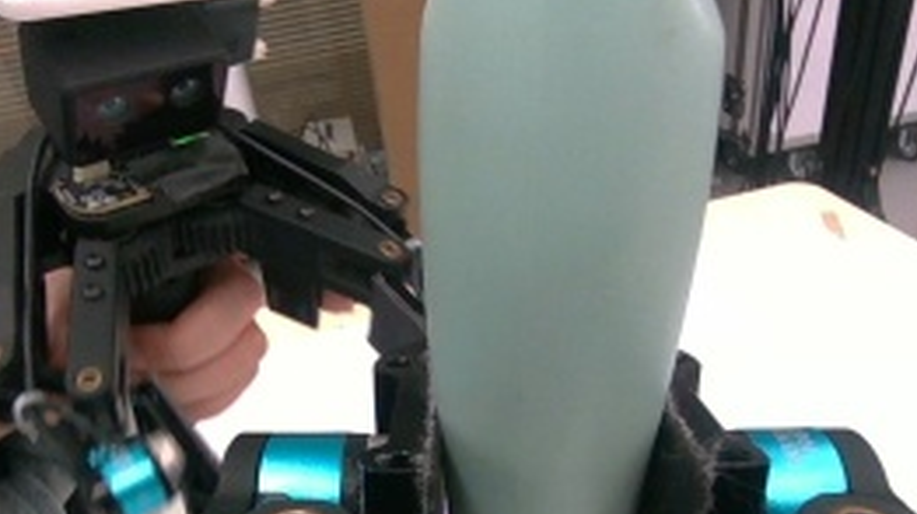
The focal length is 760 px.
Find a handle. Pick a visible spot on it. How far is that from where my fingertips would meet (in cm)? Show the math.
Where the fingertips would meet: pixel (512, 430), depth ~ 11.2 cm
Handle: pixel (568, 305), depth ~ 7.2 cm
Ahead = object depth - fingertip depth = 7.2 - 11.2 = -4.0 cm
Right of the fingertips ~ 0.2 cm
Down from the fingertips ~ -1.5 cm
Straight-line distance = sqrt(ahead**2 + right**2 + down**2) = sqrt((-4.0)**2 + 0.2**2 + (-1.5)**2) = 4.3 cm
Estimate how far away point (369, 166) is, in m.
2.360
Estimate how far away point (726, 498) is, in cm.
7.6
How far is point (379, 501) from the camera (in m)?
0.077
